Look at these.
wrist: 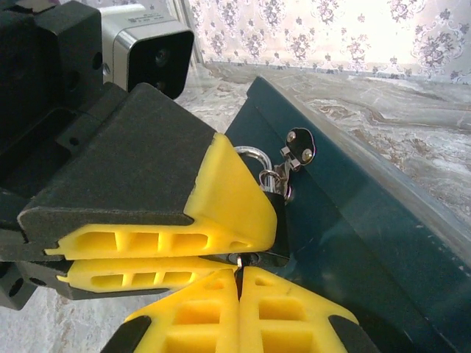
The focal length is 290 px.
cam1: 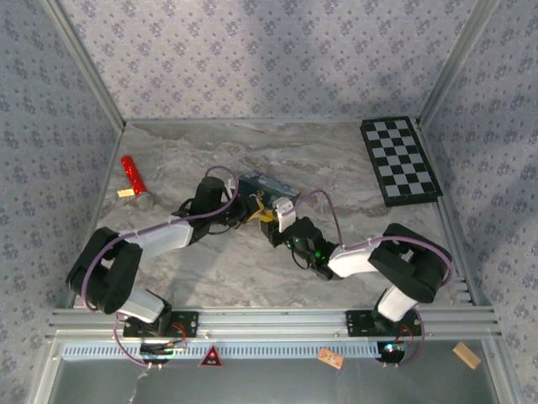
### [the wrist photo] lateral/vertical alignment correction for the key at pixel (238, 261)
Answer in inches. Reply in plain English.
0.0 inches to the left and 0.1 inches up to line up with the key at pixel (238, 261).

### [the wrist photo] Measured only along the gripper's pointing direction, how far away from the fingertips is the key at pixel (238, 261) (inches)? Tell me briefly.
0.3 inches.

